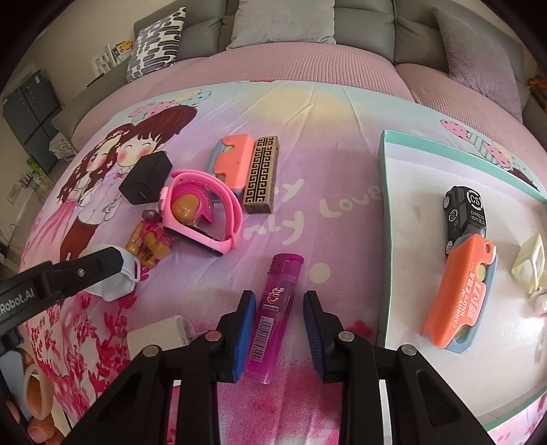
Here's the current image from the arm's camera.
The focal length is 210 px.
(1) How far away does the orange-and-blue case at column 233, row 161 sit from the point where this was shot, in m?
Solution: 0.166 meters
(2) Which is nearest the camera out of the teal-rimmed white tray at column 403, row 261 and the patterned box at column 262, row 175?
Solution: the teal-rimmed white tray
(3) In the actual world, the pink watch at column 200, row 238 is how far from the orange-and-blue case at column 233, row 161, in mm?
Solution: 78 millimeters
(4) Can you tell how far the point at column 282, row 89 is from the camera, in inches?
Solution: 10.1 inches
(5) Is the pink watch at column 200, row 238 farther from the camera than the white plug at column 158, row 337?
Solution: yes
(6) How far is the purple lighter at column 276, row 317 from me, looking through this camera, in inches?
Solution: 4.4 inches
